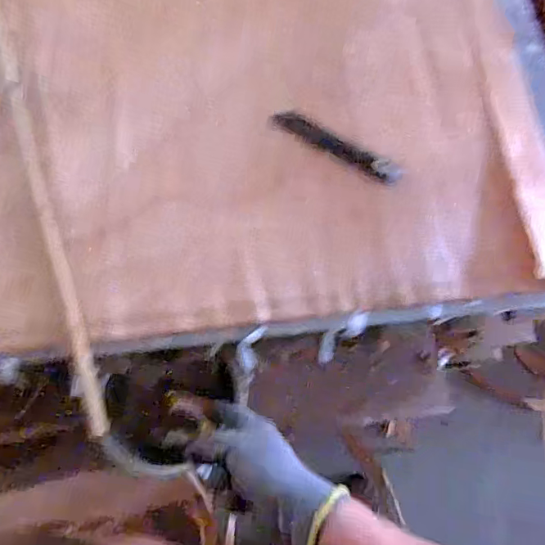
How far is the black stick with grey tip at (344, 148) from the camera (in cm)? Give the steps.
Opposite edges: (275, 113), (399, 178)
Physical span ≈ 15.8 cm
Span in pixels = √((399 - 275)² + (178 - 113)²) = 140 px
Focal length ≈ 480 px
Depth = focal length · physical span / span in pixels = 480 · 15.8 / 140 = 54.2 cm
